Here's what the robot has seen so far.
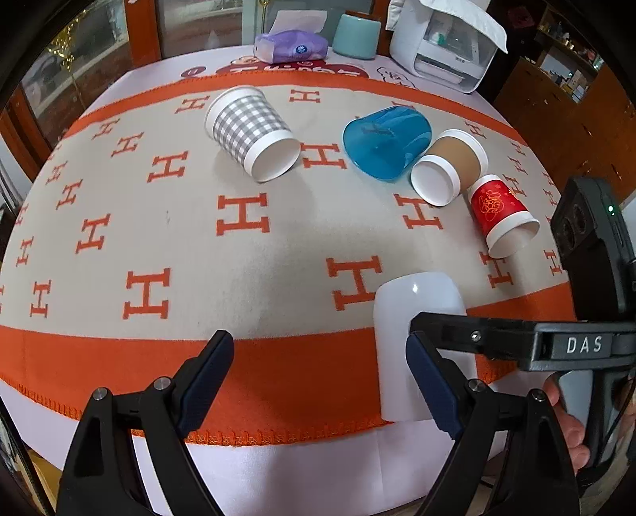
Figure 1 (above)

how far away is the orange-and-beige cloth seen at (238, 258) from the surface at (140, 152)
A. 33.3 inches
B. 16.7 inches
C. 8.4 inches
C.
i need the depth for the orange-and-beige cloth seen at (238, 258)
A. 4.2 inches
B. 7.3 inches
B.
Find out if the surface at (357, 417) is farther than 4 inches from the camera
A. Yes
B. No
A.
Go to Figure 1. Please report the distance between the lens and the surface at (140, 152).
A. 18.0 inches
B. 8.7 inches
B.
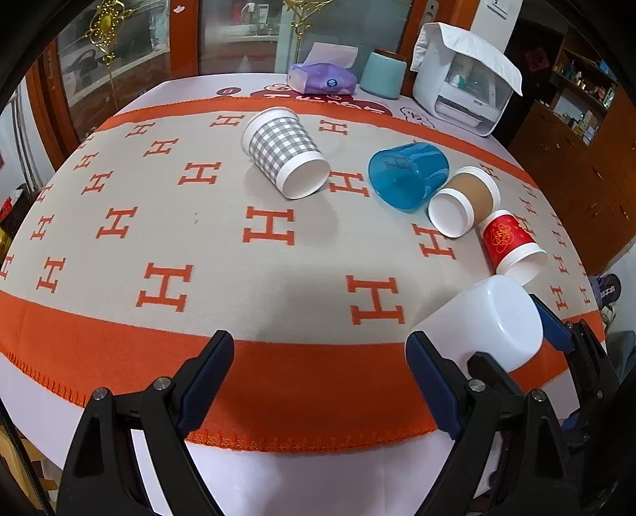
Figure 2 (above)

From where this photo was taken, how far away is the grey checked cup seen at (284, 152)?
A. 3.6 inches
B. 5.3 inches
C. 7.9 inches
C.
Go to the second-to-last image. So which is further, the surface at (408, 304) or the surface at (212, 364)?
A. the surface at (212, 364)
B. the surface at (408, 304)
B.
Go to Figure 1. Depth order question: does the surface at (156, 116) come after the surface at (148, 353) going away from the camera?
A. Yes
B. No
A.
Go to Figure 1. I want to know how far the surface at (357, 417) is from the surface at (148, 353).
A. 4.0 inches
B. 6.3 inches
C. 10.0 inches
B.
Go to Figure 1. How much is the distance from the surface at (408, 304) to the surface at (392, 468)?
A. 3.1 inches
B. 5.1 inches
B.
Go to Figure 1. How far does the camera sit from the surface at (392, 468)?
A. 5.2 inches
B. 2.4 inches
A.
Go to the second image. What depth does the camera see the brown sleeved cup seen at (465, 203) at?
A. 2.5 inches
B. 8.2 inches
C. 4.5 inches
B.
